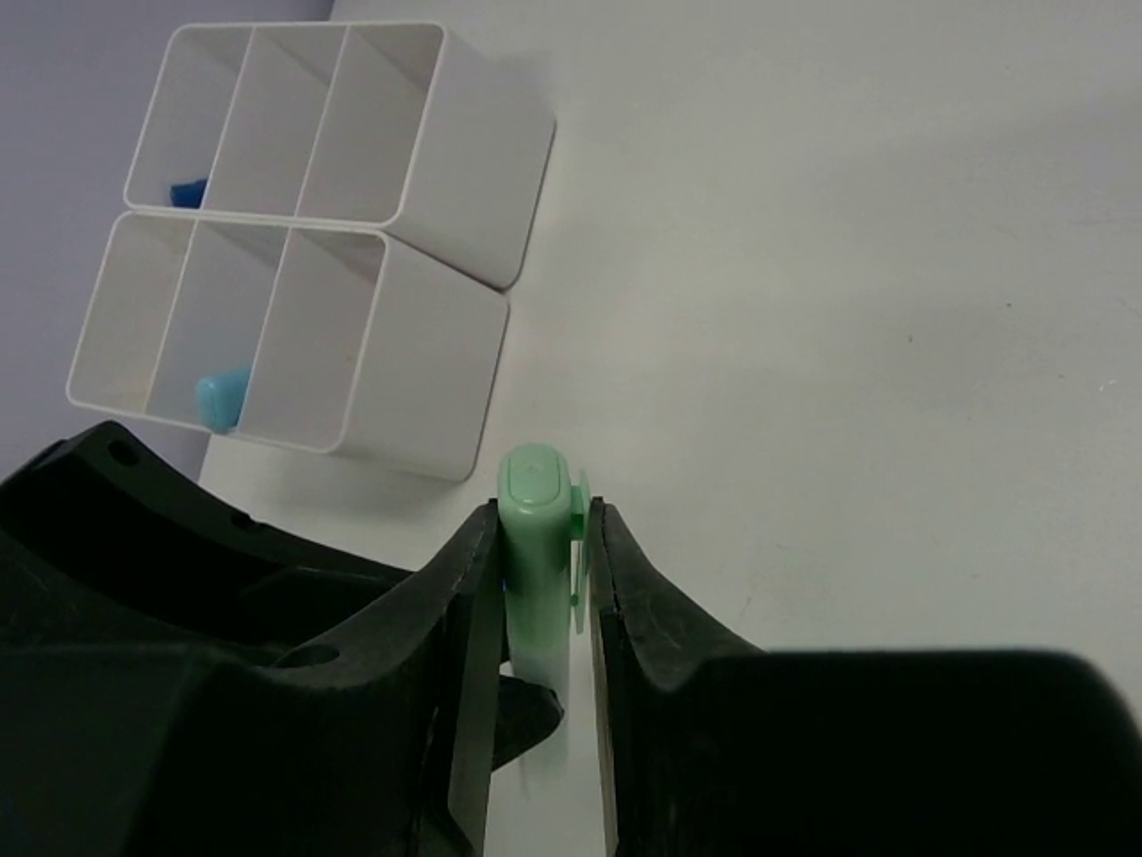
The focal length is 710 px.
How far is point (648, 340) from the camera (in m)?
0.274
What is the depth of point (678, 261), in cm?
27.2
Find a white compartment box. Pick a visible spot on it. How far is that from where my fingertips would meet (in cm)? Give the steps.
Where the fingertips would meet: pixel (549, 525), depth: about 14.9 cm
White compartment box: pixel (343, 125), depth: about 31.2 cm
Ahead = object depth - fingertip depth = 31.2 - 14.9 = 16.3 cm
Right of the fingertips: about -9.8 cm
Down from the fingertips: about -15.6 cm
Total distance = sqrt(ahead^2 + right^2 + down^2) = sqrt(16.3^2 + (-9.8)^2 + (-15.6)^2) = 24.6 cm
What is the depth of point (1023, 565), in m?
0.176
